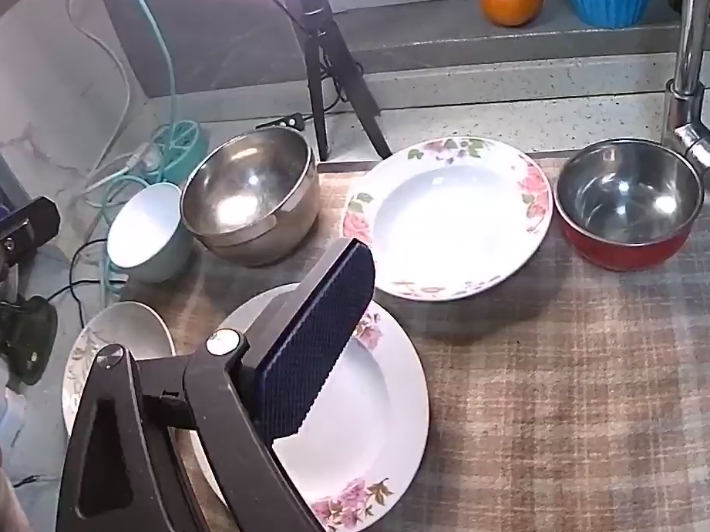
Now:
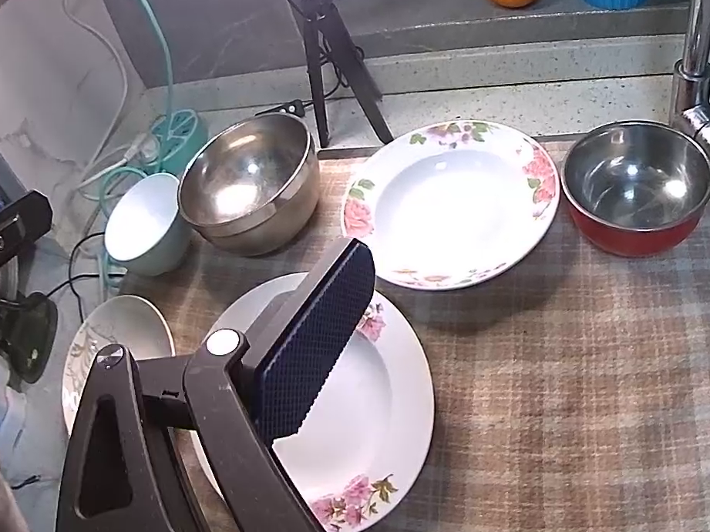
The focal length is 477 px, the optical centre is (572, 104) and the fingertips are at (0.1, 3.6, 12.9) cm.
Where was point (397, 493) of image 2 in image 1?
[392, 496]
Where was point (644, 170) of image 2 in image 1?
[635, 186]
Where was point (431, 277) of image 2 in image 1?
[427, 288]
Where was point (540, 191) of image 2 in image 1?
[534, 206]
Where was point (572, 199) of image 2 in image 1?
[564, 215]
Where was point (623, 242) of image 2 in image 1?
[614, 256]
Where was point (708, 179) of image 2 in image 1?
[697, 195]
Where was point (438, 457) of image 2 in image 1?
[433, 462]
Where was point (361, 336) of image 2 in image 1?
[359, 345]
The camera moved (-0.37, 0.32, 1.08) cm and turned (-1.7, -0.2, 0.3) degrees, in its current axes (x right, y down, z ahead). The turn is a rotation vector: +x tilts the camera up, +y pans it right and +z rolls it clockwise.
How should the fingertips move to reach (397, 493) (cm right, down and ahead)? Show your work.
Same point in image 1: (392, 496)
Lens distortion: too large to triangulate
Estimated depth ≈ 19.1 cm
Right of the camera ≈ -10.1 cm
Down from the camera ≈ 22.4 cm
Offset = (right, down, depth) - fingertips = (-10.1, 22.4, 19.1) - (0.1, 3.6, 12.9) = (-10.2, 18.8, 6.2) cm
Would the fingertips close on that exact spot? no
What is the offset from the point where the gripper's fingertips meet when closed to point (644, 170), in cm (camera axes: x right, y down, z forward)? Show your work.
Same point in image 1: (635, 186)
Lens distortion: small
With the camera's turn undone = (635, 186) rotated by (1.7, 0.2, -0.3) degrees = (637, 171)
Parallax in x = 637 - 644 = -7 px, too small to triangulate
Estimated depth ≈ 38.7 cm
Right of the camera = (x - centre x) * depth / focal length = (644 - 572) * 38.7 / 477 = 5.8 cm
Down from the camera = (y - centre y) * depth / focal length = (170 - 104) * 38.7 / 477 = 5.4 cm
Offset = (right, down, depth) - fingertips = (5.8, 5.4, 38.7) - (0.1, 3.6, 12.9) = (5.7, 1.8, 25.8) cm
Would the fingertips close on that exact spot? no
